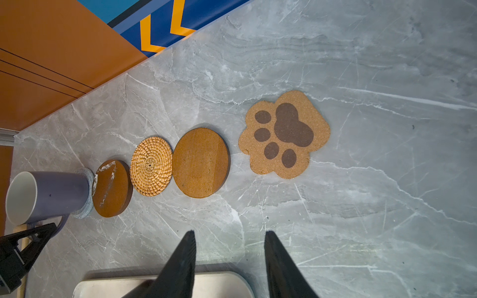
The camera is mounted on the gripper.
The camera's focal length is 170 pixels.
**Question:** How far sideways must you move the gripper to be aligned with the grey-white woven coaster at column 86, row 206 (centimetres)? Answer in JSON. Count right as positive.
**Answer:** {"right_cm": -32.8}

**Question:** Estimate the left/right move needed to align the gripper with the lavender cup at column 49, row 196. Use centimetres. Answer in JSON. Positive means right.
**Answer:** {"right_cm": -33.8}

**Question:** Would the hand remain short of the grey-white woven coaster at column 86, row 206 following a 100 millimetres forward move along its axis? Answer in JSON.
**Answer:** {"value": true}

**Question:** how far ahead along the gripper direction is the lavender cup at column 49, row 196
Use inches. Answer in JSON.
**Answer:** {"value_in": 6.6}

